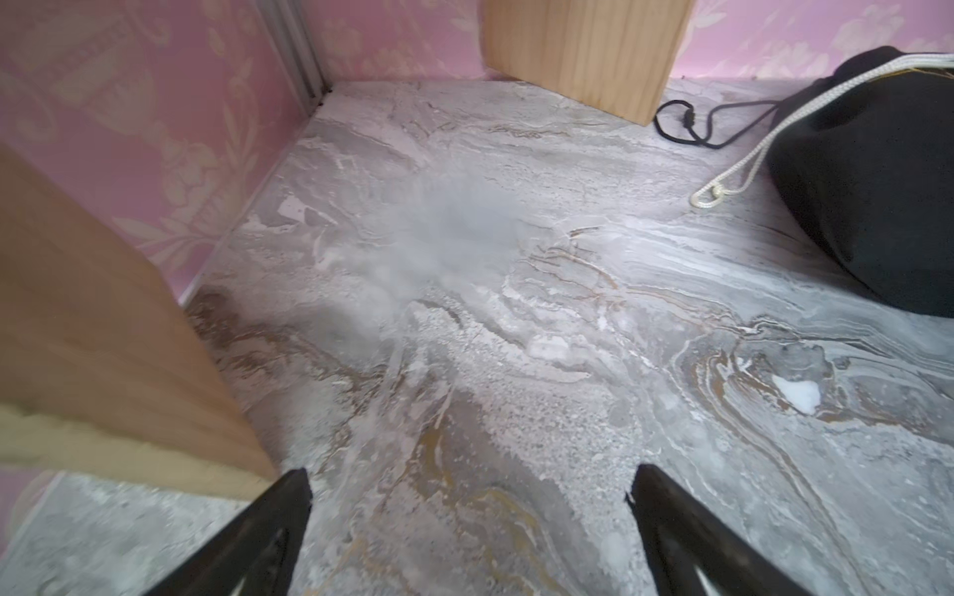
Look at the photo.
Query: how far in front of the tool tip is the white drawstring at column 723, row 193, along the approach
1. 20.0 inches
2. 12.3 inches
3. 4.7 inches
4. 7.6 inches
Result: 4
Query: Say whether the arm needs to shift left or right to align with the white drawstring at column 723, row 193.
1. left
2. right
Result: 2
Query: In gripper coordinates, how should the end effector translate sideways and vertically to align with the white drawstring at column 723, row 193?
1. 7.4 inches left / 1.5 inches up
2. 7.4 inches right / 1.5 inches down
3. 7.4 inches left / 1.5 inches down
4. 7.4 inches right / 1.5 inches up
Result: 4
